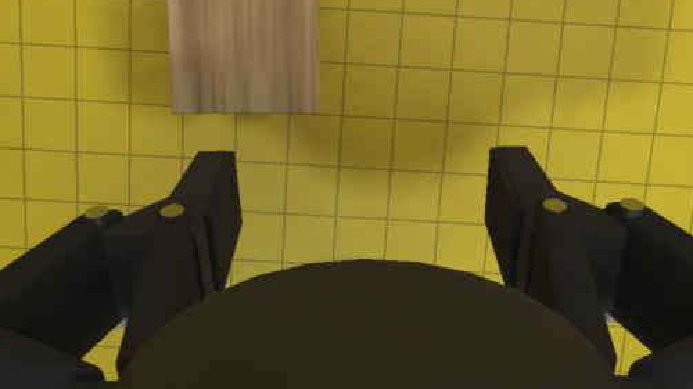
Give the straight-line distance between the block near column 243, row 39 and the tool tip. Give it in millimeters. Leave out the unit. 48
